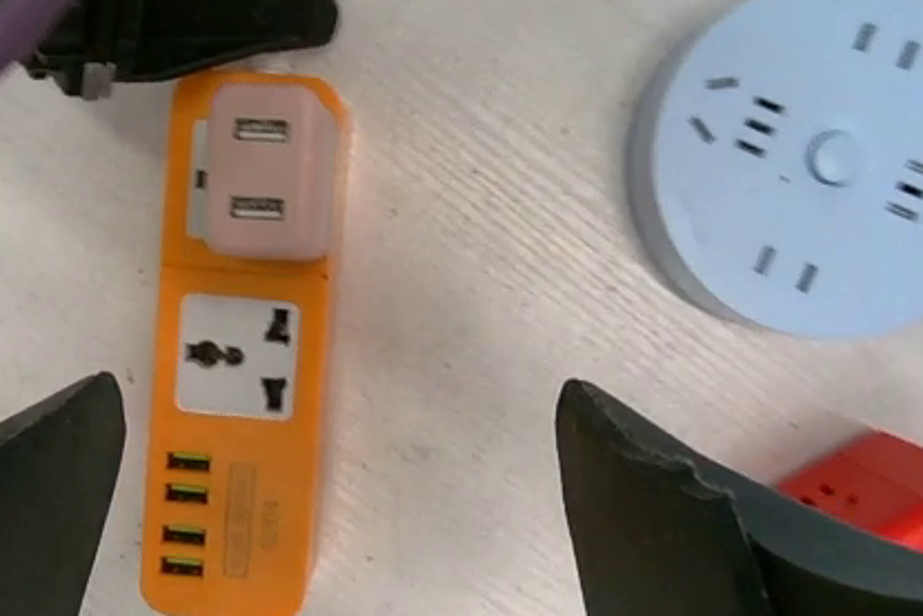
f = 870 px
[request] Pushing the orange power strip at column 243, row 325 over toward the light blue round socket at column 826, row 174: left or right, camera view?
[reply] right
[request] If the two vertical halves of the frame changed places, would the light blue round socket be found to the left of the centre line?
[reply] yes
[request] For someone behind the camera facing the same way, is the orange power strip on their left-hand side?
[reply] yes
